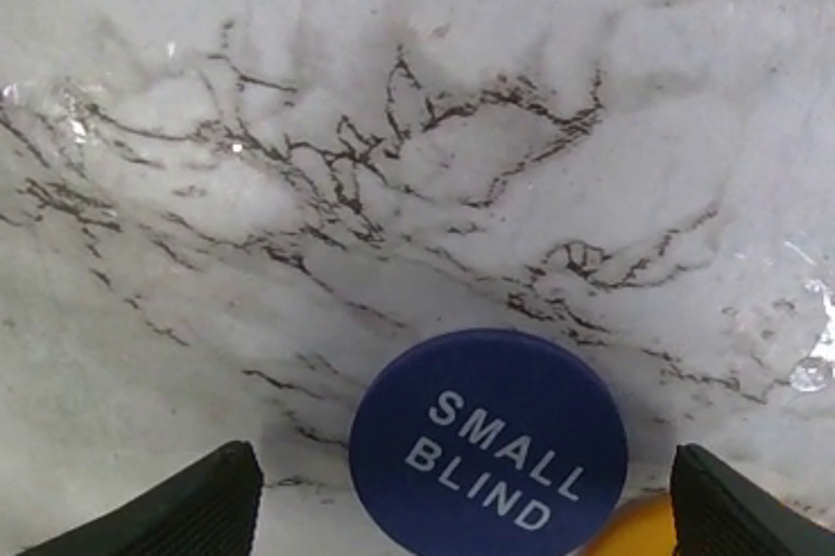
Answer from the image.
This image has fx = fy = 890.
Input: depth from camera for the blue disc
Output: Around 0.145 metres.
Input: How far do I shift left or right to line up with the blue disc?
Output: From here, 0.004 metres right.
